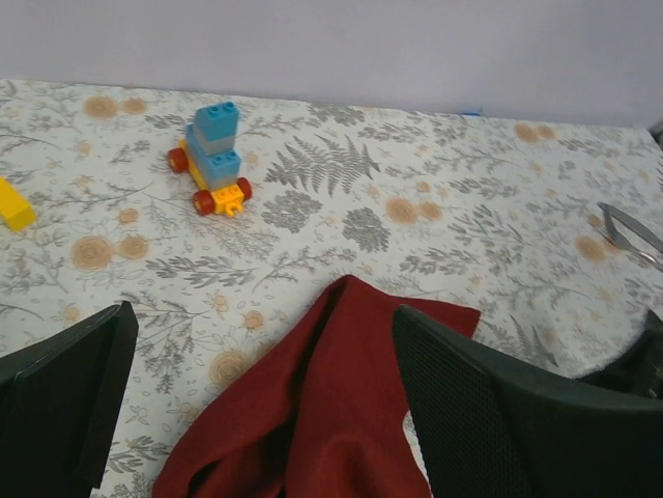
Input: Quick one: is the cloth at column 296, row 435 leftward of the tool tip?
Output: No
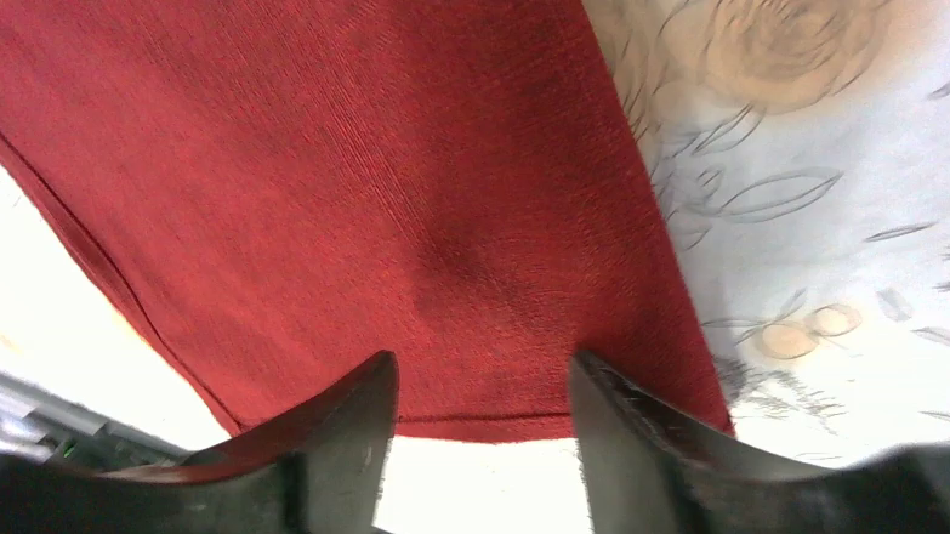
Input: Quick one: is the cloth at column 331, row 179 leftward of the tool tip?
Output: Yes
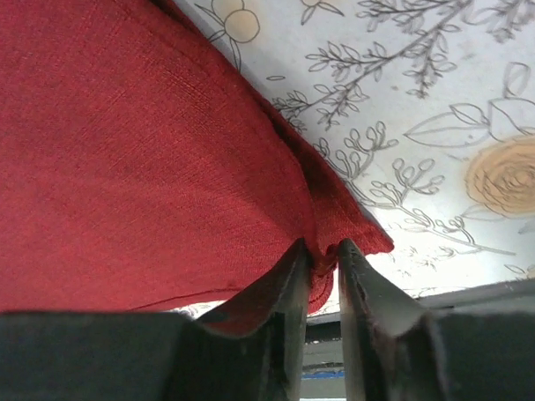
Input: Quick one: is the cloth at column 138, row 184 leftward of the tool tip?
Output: Yes
